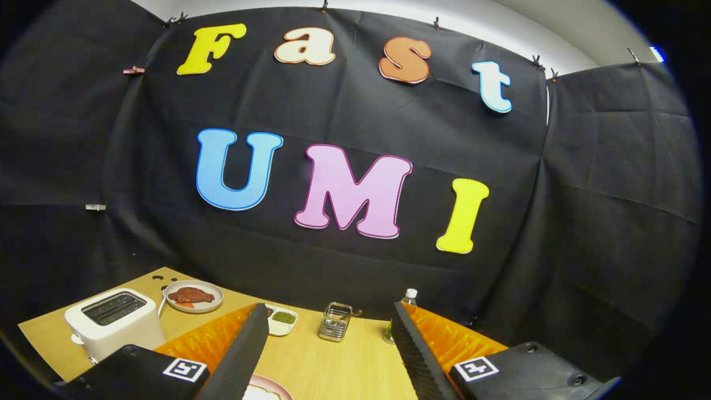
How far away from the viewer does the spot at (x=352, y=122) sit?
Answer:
32.3 inches.
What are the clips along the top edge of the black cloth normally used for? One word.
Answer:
Fastening
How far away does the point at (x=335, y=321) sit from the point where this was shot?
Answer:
25.0 inches.
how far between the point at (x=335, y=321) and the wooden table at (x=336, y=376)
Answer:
7.8 inches.
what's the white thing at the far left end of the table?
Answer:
It's a white toaster with a long slot on top.
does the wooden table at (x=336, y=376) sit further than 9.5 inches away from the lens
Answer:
Yes.
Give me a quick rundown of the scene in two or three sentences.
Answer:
A light wood table sits in front of a black cloth backdrop with big colorful letters spelling "Fast UMI". Kitchen-type items, including a toaster, plates and a bottle, are on the table. Two gripper fingers with orange inner parts and square black-and-white markers reach in from the bottom.
